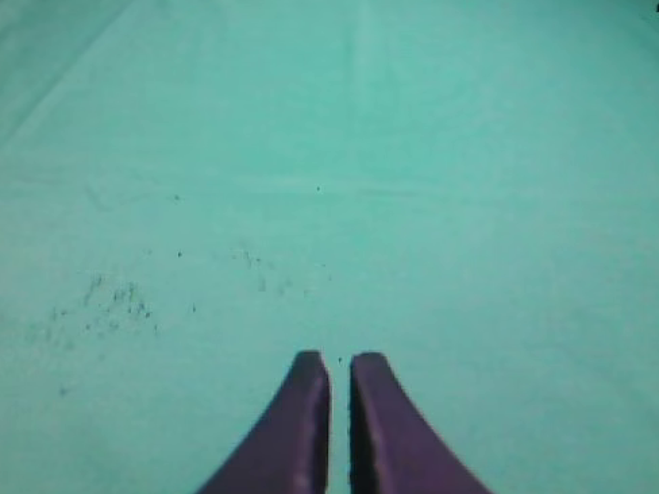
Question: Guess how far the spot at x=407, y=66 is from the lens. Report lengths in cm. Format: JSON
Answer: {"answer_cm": 52.6}

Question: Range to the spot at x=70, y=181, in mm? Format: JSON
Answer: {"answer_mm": 424}

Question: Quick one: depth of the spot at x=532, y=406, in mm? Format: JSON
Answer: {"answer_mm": 280}

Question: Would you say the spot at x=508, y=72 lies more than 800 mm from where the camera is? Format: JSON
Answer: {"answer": false}

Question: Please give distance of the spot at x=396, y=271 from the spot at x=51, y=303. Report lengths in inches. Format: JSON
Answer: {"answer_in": 6.9}

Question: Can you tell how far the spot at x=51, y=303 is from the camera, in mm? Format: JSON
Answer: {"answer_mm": 341}

